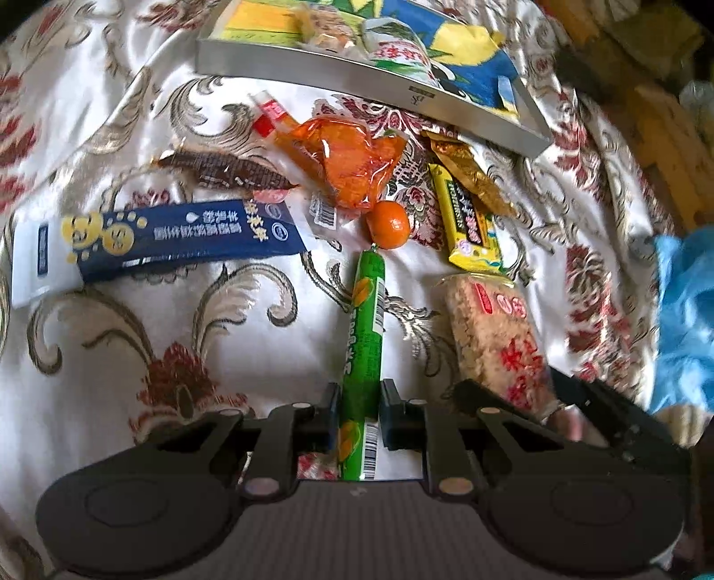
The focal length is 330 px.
Where along the depth axis is the small orange @ [388, 224], counting from the camera? Roughly is fine. 0.21 meters.
What distance is the green sausage stick @ [364, 339] from the camera at? Roughly is fine. 0.17 meters.
What's the camera-distance offset of the spot at [598, 281] beyond the spot at [93, 354]? Roughly is fine. 0.16 meters.
What's the distance from my viewpoint to the spot at [400, 140]? Roughly is fine. 0.19 meters.
Which of these two is further from the camera: the spot at [166, 218], the spot at [235, 183]? The spot at [235, 183].
How much distance lies between the spot at [400, 140] and the spot at [598, 281], point to point? Roughly is fine. 0.25 meters.
